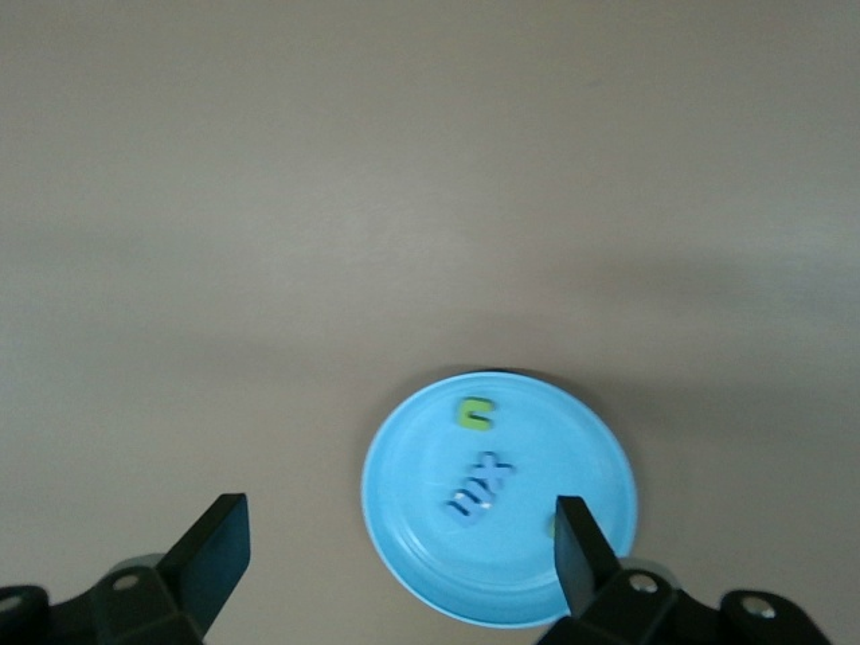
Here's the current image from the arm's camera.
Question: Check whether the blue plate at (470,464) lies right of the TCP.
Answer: yes

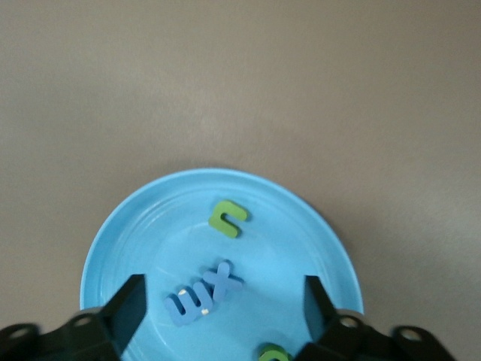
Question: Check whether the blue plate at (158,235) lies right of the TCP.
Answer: no

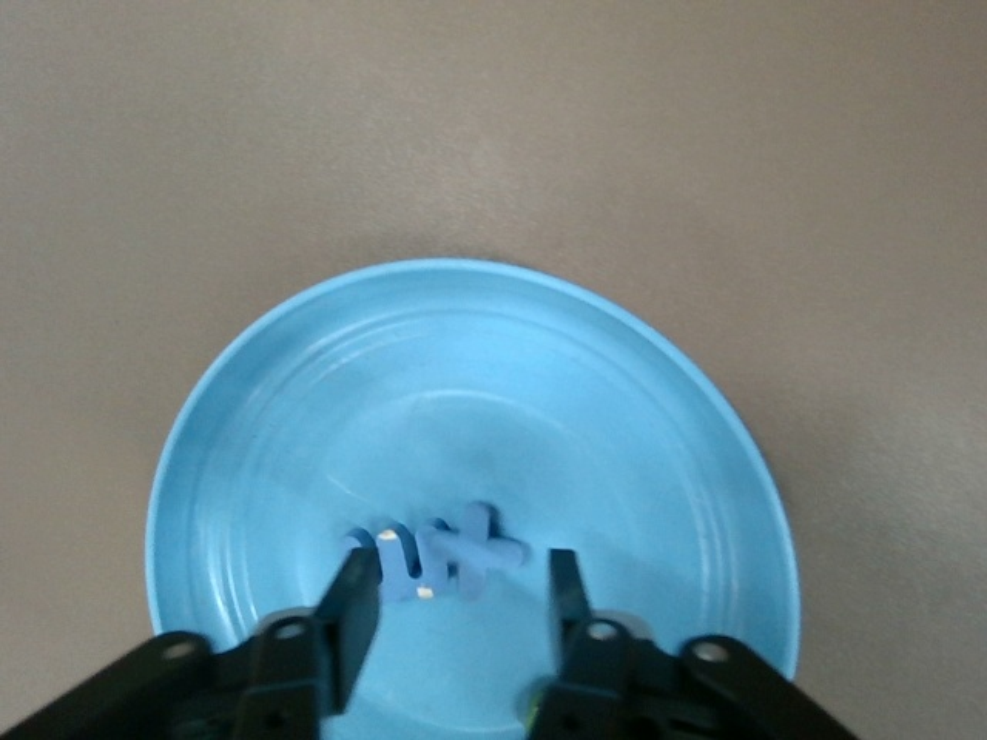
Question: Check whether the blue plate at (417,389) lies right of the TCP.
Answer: no

